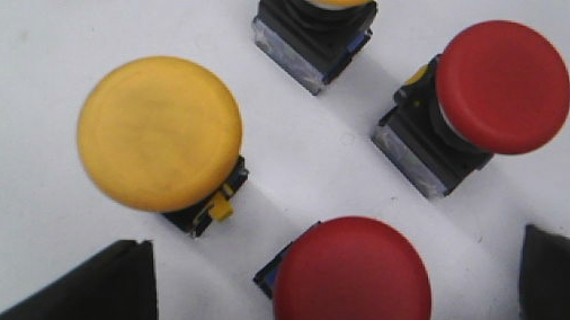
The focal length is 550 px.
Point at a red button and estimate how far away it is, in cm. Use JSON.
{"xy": [353, 295], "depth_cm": 13.0}
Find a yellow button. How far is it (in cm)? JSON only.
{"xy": [160, 123], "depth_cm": 13.2}
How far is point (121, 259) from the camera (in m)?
0.089
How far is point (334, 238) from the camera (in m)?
0.133
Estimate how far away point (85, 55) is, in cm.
20.9
